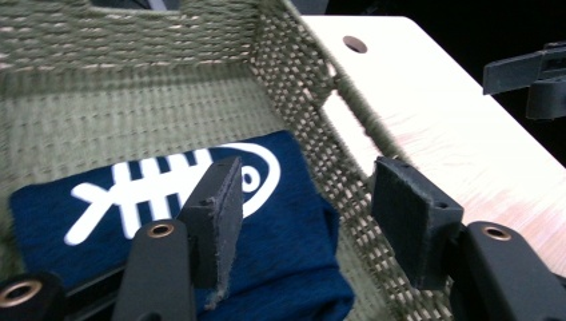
(1) In terms of distance from the camera, does pixel (295, 35) exceed pixel (495, 63)?
Solution: Yes.
(2) I wonder if pixel (263, 158) is further away from the camera than pixel (398, 84).
Solution: No.
(3) Camera distance of pixel (539, 70) (m)?
Solution: ~0.220 m.
